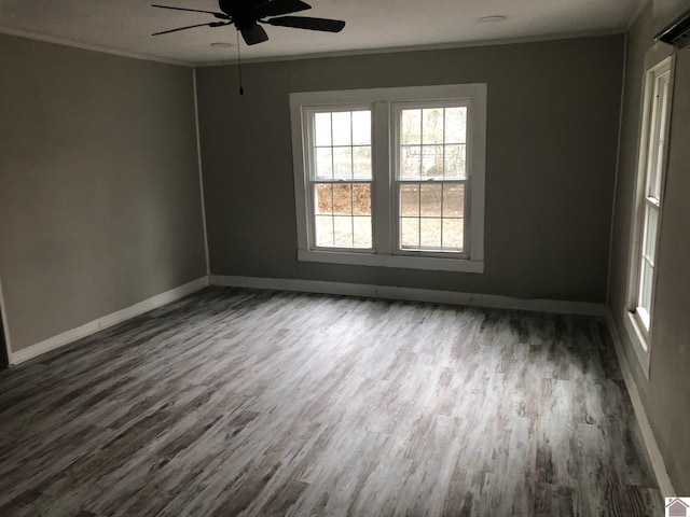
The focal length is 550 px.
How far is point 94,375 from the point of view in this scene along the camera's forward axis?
4203mm

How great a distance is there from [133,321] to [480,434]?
369 centimetres

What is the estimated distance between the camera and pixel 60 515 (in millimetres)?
2611

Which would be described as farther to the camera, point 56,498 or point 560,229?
point 560,229

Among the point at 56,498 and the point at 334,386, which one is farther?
the point at 334,386

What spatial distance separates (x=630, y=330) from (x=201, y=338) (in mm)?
3455

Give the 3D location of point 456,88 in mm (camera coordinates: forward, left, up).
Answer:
(5367, -1082, 1646)

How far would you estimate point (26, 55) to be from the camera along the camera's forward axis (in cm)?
438

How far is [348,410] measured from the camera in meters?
3.56

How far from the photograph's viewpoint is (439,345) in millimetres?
4648

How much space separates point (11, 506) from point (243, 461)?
1.12 metres

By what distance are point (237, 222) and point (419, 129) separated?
2395 mm

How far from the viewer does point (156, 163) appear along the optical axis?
19.2 feet

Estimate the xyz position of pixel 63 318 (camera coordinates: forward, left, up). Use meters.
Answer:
(4.85, 2.47, -0.52)

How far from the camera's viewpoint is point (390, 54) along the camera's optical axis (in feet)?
18.2

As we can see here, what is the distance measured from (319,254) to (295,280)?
0.45 metres

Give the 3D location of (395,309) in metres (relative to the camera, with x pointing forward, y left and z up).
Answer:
(5.65, -0.51, -0.52)

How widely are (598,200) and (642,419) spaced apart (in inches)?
97.6

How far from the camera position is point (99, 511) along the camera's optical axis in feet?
8.63

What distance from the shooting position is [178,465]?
3.00 metres

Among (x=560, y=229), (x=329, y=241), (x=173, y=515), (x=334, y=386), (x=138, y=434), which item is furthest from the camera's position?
(x=329, y=241)

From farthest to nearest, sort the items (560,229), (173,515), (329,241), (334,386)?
1. (329,241)
2. (560,229)
3. (334,386)
4. (173,515)
